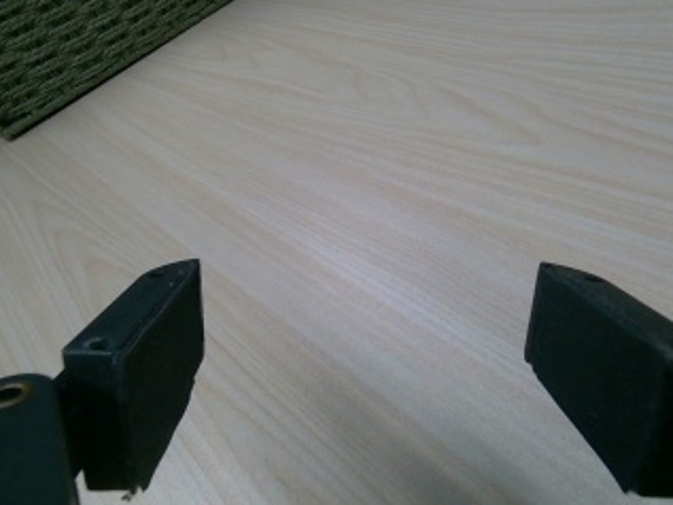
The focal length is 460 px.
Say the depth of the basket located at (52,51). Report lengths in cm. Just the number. 33.6
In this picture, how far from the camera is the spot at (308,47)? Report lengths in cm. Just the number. 31.9
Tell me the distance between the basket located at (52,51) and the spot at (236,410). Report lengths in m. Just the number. 0.326
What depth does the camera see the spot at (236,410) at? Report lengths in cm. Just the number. 15.8
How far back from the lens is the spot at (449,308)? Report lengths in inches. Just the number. 6.4
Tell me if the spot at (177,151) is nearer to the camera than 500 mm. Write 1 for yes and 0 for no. 1
